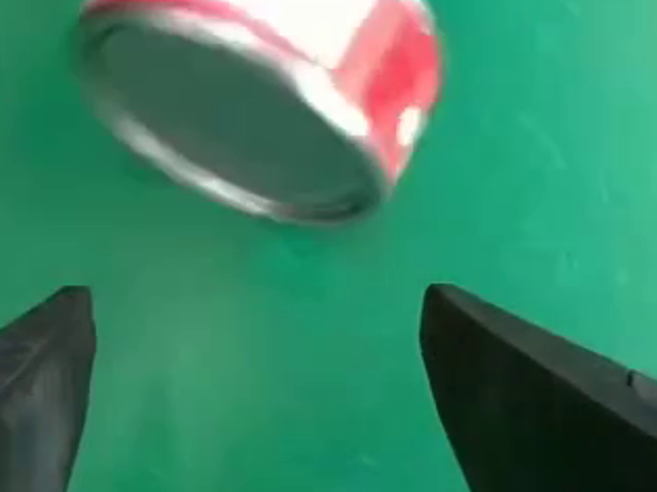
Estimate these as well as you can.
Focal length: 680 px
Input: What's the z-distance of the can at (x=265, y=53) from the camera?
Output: That's 0.12 meters.
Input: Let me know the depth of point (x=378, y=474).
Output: Maybe 0.18 meters.
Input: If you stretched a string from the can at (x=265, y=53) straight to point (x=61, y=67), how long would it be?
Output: They're about 0.11 meters apart.
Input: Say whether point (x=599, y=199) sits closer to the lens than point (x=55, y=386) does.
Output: No.
